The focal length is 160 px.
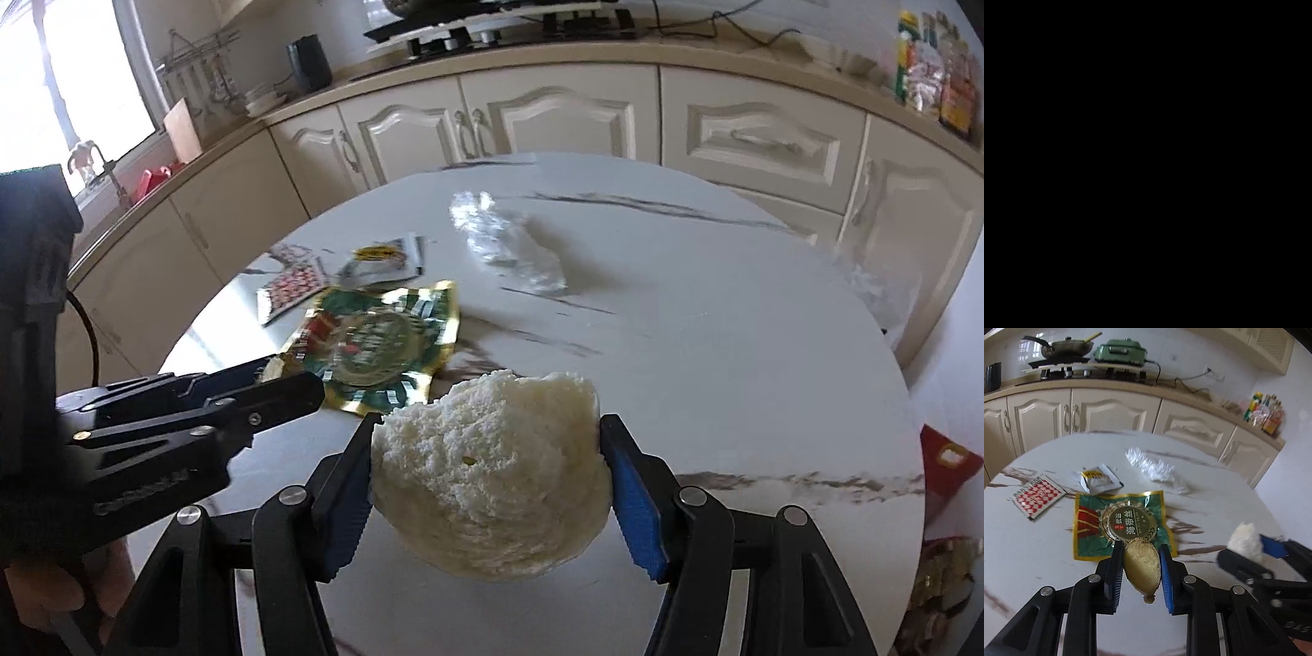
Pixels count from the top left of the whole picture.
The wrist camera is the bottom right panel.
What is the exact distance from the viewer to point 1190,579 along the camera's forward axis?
0.074m

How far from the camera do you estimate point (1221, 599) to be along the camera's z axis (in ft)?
0.206

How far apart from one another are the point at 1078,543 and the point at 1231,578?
0.173 metres

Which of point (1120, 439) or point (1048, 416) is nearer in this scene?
point (1120, 439)

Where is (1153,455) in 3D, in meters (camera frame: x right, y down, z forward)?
(0.011, -0.069, 0.305)

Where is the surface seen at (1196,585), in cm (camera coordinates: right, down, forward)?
(2.5, 4.5, 7.0)

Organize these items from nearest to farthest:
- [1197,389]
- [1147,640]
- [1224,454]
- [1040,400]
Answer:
[1147,640] < [1040,400] < [1224,454] < [1197,389]

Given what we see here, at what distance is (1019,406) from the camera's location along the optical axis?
52.9cm

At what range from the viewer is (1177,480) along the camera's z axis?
26.0cm

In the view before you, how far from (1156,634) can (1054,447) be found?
31.6 centimetres

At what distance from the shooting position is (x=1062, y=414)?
60.9 centimetres

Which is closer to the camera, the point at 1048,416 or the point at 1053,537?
the point at 1053,537

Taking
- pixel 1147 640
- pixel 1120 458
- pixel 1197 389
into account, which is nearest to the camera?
pixel 1147 640

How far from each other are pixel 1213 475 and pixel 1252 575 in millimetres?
242

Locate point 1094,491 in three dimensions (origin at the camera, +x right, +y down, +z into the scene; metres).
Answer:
(-0.066, -0.002, 0.194)

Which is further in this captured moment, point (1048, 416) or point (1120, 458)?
point (1048, 416)

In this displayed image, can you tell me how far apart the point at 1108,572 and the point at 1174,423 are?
0.709 m

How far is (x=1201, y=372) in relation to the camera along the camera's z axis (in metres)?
0.920

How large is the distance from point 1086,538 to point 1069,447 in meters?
0.194

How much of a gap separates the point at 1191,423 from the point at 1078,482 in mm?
625

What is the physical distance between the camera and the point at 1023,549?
0.122 meters

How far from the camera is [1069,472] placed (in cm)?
21.9

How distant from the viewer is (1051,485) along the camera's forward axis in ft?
0.632
